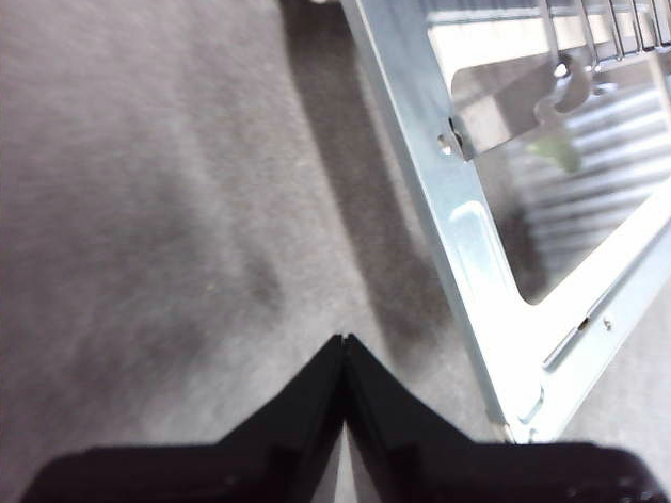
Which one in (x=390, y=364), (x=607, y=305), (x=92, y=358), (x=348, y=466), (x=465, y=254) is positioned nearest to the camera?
(x=92, y=358)

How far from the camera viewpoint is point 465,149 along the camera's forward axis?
152 mm

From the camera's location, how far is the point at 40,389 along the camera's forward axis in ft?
0.38

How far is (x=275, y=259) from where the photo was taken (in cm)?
16.1

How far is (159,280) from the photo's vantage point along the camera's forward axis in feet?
0.45

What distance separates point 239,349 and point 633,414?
29.4cm

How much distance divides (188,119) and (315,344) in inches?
3.29

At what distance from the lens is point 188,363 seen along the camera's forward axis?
13.9 cm

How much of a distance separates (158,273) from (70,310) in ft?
0.08

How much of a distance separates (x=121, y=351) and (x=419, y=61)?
0.382 feet

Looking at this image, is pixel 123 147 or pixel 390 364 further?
pixel 390 364

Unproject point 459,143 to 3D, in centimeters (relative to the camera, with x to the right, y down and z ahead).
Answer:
(3.8, -3.4, 15.0)

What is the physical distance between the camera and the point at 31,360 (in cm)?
11.6

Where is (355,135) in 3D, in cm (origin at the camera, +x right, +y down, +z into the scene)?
(0.8, -4.6, 19.1)

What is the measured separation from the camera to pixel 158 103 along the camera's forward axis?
0.14 meters

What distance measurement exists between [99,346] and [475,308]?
0.10 metres

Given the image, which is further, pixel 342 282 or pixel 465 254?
pixel 342 282

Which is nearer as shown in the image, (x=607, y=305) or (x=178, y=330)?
(x=178, y=330)

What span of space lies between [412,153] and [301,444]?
3.42 inches

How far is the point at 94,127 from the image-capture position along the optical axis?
0.432 feet

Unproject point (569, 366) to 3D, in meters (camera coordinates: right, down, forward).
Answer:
(0.087, 0.043, 0.181)

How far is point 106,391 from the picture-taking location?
12.5 centimetres

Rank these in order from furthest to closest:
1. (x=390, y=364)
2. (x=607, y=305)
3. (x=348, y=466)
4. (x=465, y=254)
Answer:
1. (x=607, y=305)
2. (x=390, y=364)
3. (x=348, y=466)
4. (x=465, y=254)
